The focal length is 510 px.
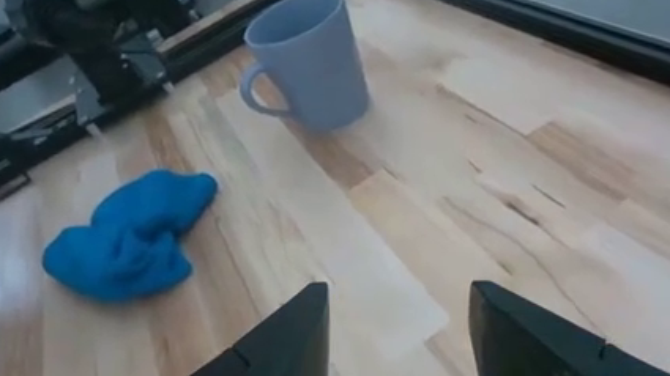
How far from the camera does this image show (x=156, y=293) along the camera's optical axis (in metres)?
0.398

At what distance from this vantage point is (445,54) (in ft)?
1.620

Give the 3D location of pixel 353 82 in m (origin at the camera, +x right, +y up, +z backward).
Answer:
(0.017, 0.092, -0.452)

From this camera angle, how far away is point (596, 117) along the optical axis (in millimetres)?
361

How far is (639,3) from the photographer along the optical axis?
196.8cm

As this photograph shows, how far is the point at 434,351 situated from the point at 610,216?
133 millimetres

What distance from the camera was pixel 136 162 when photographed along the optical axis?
0.566m

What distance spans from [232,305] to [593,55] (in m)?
0.341

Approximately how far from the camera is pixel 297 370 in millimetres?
70

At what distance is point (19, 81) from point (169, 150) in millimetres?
573

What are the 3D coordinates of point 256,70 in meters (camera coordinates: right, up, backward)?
(-0.064, 0.096, -0.424)

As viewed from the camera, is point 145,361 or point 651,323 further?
point 145,361

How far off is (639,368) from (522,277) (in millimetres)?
239

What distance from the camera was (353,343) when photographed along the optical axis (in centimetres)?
30.1

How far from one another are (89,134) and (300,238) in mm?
422

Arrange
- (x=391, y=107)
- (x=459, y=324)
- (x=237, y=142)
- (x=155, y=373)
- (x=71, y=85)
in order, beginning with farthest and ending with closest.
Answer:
(x=71, y=85)
(x=237, y=142)
(x=391, y=107)
(x=155, y=373)
(x=459, y=324)

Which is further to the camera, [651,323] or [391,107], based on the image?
[391,107]

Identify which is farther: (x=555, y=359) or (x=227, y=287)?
(x=227, y=287)

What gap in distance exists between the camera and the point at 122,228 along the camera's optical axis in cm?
39.2

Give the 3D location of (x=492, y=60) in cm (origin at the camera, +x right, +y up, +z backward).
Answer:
(14.1, 11.4, -45.8)

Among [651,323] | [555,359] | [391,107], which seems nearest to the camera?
[555,359]

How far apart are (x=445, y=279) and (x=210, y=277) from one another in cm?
18.1

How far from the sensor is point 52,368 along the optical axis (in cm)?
38.0
